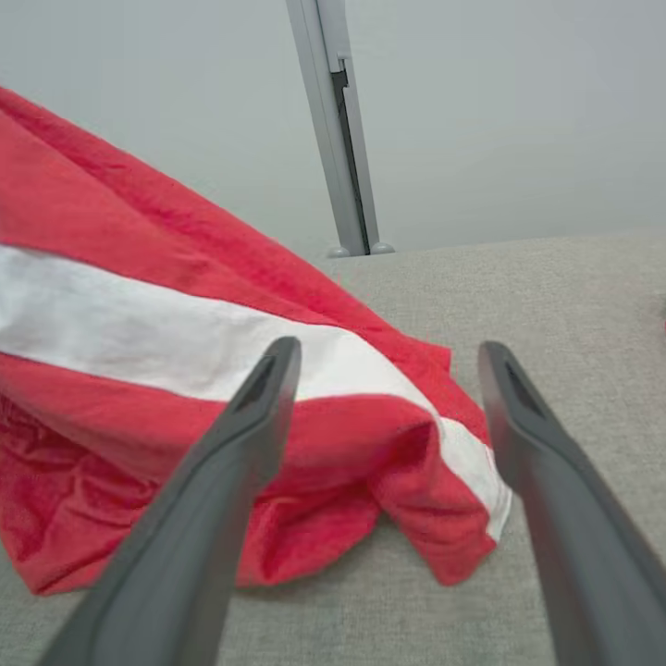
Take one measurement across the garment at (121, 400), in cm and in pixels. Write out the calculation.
Actual size ≈ 17.6 cm
Endpoints: (18, 573), (232, 216)
Apparent size = sqrt((232 - 18)^2 + (573 - 216)^2) = 416 px
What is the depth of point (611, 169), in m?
0.600
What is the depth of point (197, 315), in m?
0.167
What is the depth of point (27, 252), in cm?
15.7
